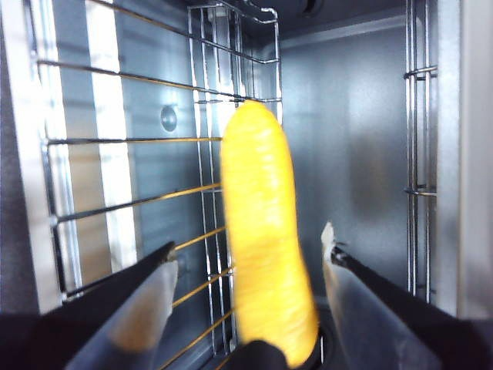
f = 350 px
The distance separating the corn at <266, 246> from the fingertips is 0.8 cm.
